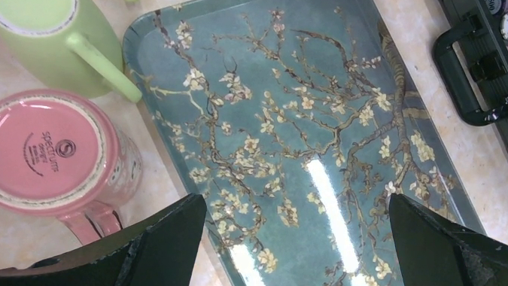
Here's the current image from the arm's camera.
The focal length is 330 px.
From the wrist camera's view, if the gripper slides right, is it moving away from or toward the mug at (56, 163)?
Away from.
From the camera's view, which way would the mug have to be slid to move it toward the gripper, right or left?
Right.
